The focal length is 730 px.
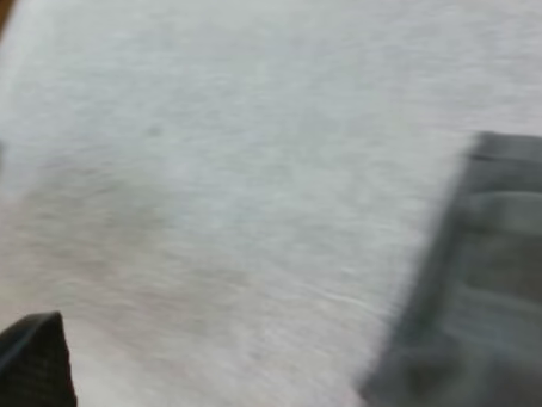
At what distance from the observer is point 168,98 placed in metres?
0.50

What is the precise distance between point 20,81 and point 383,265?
38.7cm

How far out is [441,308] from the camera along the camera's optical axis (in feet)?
1.13

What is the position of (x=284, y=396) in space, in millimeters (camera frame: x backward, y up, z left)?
(-382, -101, -7)

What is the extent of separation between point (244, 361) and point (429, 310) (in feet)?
0.37

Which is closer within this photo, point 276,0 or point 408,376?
point 408,376

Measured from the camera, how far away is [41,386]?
0.314 feet

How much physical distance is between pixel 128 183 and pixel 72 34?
0.17 meters

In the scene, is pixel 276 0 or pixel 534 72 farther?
pixel 276 0

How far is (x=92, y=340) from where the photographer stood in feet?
1.56

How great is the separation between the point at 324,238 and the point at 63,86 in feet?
0.94

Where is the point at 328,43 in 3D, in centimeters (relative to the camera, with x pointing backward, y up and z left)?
(-42.8, 9.4, -3.4)

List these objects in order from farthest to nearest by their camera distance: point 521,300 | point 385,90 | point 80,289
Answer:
1. point 80,289
2. point 385,90
3. point 521,300

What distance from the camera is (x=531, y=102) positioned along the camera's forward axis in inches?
13.59

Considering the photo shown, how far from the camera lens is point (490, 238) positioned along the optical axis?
33.9 centimetres

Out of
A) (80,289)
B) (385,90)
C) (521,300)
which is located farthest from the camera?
(80,289)

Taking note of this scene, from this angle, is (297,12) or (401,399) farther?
(297,12)

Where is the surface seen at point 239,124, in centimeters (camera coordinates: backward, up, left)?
(-45.3, 4.9, 2.0)

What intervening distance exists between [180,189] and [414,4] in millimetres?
183

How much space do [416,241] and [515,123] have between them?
74 millimetres

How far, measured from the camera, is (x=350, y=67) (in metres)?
0.41

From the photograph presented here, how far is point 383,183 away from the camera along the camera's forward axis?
0.38 m

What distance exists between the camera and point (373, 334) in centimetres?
36.2
